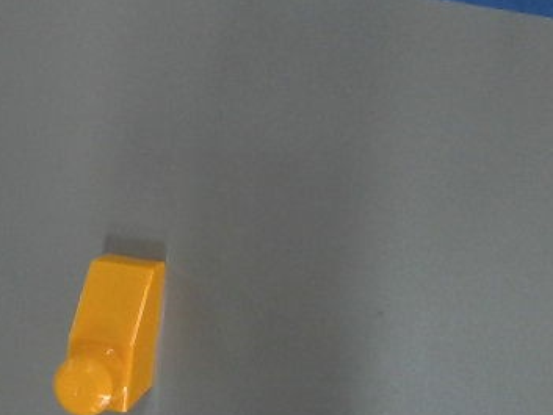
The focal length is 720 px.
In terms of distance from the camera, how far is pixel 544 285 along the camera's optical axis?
33.5cm

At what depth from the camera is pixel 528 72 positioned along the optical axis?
1.070ft

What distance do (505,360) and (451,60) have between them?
0.141m

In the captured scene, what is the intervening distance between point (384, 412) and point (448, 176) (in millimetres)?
117

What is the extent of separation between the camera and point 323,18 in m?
0.336

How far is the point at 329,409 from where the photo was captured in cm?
35.4

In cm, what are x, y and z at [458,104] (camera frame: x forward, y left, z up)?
(33.2, -8.3, 4.8)

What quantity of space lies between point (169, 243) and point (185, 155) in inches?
1.73

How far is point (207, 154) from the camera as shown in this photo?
0.350 meters

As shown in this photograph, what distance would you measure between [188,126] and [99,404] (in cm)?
13.3

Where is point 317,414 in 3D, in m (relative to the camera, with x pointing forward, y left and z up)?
(0.356, -0.020, -0.100)

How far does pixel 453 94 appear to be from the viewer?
332 mm

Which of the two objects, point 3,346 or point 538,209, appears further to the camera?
point 3,346

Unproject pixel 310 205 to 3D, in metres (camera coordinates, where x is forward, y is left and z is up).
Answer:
(0.346, -0.016, 0.001)

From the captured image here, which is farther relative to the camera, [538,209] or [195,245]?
[195,245]

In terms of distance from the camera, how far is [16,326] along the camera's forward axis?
1.221 feet

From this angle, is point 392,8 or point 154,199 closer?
point 392,8

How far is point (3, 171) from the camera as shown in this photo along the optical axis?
1.196 ft

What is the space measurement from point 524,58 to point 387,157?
2.96 inches

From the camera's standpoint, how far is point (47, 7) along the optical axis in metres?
0.353

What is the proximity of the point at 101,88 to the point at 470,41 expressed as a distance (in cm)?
17.8
